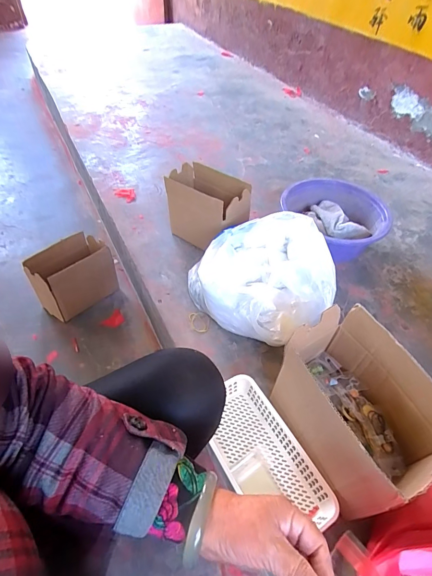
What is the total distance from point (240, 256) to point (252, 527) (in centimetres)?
55.2

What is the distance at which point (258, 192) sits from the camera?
1.17 meters

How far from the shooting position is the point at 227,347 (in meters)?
0.74

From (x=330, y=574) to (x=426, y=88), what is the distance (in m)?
1.47

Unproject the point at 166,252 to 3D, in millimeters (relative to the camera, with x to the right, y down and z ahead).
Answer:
(-140, -100, 936)

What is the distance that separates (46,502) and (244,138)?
136.4 centimetres

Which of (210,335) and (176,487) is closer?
(176,487)

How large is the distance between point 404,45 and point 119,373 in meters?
1.48

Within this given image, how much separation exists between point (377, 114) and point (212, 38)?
4.357 ft

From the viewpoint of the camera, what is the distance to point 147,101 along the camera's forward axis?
61.94 inches

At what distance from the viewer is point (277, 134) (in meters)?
1.42

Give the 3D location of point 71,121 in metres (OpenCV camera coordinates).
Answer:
(-0.681, -0.783, 1.568)

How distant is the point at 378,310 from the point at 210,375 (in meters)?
0.56

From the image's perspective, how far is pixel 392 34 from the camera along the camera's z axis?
121.7 cm

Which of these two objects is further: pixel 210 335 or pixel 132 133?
pixel 132 133

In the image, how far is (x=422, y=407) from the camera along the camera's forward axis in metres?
0.48

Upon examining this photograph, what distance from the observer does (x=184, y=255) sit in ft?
3.03

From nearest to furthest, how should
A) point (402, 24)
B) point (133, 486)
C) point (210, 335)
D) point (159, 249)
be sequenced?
point (133, 486), point (210, 335), point (159, 249), point (402, 24)

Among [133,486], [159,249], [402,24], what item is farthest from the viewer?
[402,24]

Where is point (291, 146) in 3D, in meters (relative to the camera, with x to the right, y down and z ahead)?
(0.308, -0.577, 1.356)

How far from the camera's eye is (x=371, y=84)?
1343mm

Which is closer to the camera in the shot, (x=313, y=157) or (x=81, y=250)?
(x=81, y=250)

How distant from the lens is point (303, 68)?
162.1cm
